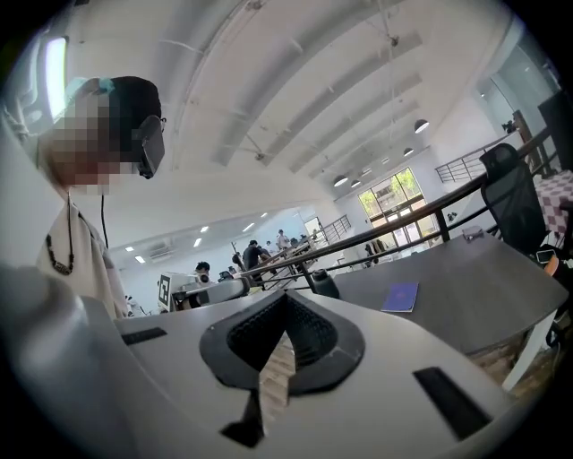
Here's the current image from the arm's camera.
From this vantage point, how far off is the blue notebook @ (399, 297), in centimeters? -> about 50.3 centimeters
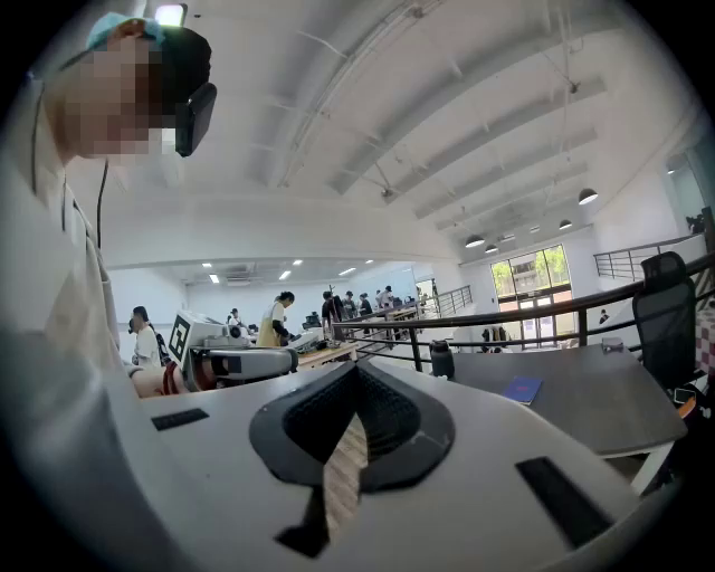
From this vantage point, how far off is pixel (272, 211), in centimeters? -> about 246.5 centimeters
